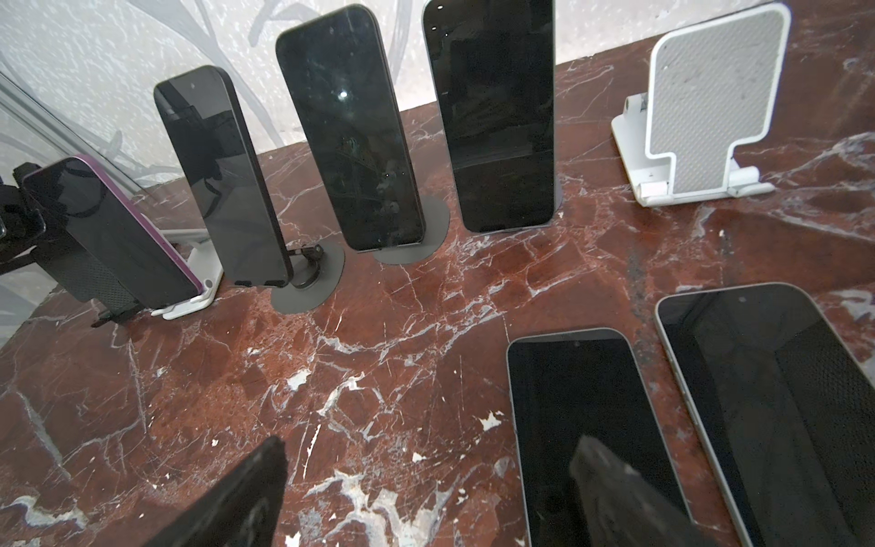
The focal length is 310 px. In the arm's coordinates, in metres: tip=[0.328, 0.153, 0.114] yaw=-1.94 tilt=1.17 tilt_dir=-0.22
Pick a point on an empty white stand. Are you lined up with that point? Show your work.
Empty white stand: at (710, 108)
Where the gripper would land if lowered straight down: (486, 491)
Error right in the image ≈ 0.177 m
Error up in the image ≈ 0.177 m
Image right, in the arm's axes = (cos(yaw), sin(yaw)) = (cos(-1.94), sin(-1.94)) = (-0.361, -0.933)
Image up, in the arm's axes = (-sin(yaw), cos(yaw)) = (0.933, -0.361)
Move = error right · image right + error up · image up = 0.177 · (-0.361, -0.933) + 0.177 · (0.933, -0.361) = (0.101, -0.229) m
New position = tip + move = (0.328, 0.153) + (0.101, -0.229) = (0.429, -0.076) m
Distance to move = √(0.101² + (-0.229)²) = 0.250 m
Lined up (within 0.02 m)? 0.250 ≥ 0.02, so no
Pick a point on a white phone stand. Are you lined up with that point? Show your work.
White phone stand: at (207, 264)
Where the gripper would land if lowered straight down: (486, 491)
Error right in the image ≈ -0.308 m
Error up in the image ≈ 0.229 m
Image right, in the arm's axes = (cos(yaw), sin(yaw)) = (cos(-1.94), sin(-1.94)) = (-0.361, -0.933)
Image up, in the arm's axes = (-sin(yaw), cos(yaw)) = (0.933, -0.361)
Move = error right · image right + error up · image up = -0.308 · (-0.361, -0.933) + 0.229 · (0.933, -0.361) = (0.325, 0.205) m
New position = tip + move = (0.328, 0.153) + (0.325, 0.205) = (0.653, 0.358) m
Distance to move = √(0.325² + 0.205²) = 0.384 m
Lined up (within 0.02 m)? 0.384 ≥ 0.02, so no
